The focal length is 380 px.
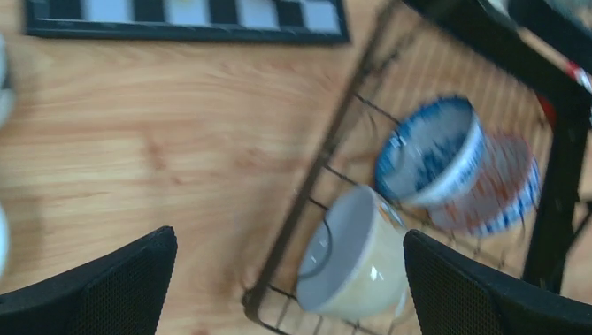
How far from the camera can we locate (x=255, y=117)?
396 mm

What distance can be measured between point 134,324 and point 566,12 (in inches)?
9.17

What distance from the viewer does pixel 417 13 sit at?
47.4cm

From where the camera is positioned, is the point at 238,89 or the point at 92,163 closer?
the point at 92,163

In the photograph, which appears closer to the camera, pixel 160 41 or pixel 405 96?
pixel 160 41

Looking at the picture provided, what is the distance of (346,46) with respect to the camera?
0.454 meters

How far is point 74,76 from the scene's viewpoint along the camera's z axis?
34.8 cm

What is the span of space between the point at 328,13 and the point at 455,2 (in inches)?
5.76

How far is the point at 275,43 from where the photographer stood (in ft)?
1.392

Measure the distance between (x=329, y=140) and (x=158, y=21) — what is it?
19.8 cm

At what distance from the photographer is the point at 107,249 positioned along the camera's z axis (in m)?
0.322

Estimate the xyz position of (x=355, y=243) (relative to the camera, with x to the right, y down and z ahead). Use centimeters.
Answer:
(4.5, 5.8, 28.8)

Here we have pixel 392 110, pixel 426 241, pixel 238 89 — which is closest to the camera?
pixel 426 241

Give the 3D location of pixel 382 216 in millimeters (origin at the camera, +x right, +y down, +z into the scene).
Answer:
(64, 36, 283)

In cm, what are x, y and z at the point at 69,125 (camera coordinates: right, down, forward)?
(-20.2, -3.7, 33.7)

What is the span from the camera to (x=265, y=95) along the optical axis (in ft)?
1.334

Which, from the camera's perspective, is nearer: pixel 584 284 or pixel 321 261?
pixel 321 261

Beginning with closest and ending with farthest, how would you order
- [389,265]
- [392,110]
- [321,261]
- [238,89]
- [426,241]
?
[426,241], [389,265], [321,261], [238,89], [392,110]

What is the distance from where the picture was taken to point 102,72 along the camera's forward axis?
1.173 ft

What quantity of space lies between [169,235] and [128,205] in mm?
223

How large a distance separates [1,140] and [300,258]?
0.283 m

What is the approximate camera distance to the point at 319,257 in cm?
34.5

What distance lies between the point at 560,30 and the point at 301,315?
0.291 metres
